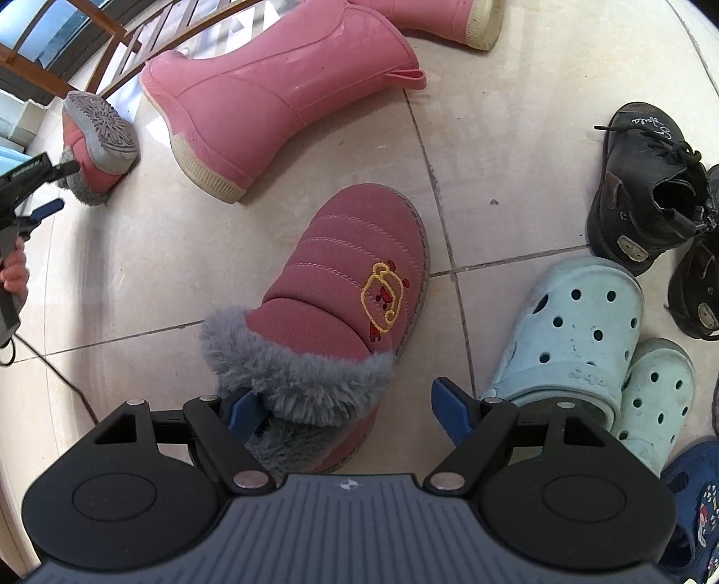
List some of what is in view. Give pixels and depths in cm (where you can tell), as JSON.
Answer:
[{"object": "matching slipper", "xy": [351, 269], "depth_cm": 17.5}, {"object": "side-lying slipper", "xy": [96, 134], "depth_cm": 28.4}, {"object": "navy shoe", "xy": [696, 502]}]

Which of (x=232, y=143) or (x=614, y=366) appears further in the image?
(x=232, y=143)

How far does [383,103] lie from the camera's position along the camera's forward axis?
0.251 m

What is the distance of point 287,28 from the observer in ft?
0.687

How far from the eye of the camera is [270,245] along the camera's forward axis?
0.264 meters

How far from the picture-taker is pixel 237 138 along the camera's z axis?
22.0 cm

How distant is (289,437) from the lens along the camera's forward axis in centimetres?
12.9

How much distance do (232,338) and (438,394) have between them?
86 mm

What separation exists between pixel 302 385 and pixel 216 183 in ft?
0.597

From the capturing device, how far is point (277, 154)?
0.274 m

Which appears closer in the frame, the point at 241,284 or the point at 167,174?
the point at 241,284

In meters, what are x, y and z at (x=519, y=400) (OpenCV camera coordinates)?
(0.088, 0.050, 0.151)

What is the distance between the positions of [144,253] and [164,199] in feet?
0.205

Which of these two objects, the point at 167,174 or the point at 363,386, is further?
the point at 167,174

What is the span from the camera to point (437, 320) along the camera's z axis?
219 millimetres

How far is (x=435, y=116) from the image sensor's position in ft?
0.773

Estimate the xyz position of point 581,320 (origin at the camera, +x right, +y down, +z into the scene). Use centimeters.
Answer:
(13.2, 1.0, 15.5)

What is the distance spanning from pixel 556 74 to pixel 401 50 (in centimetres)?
15.3
